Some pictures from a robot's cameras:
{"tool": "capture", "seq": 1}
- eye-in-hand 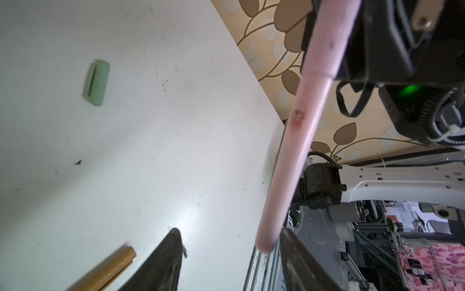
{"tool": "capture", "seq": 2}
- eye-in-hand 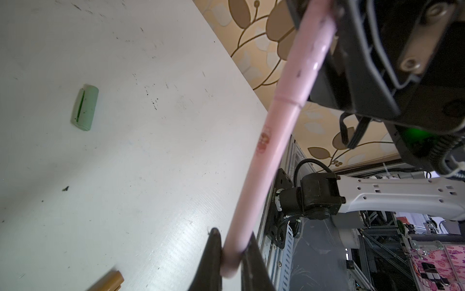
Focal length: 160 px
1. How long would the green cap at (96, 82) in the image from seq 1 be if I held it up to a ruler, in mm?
My estimate is 58 millimetres.
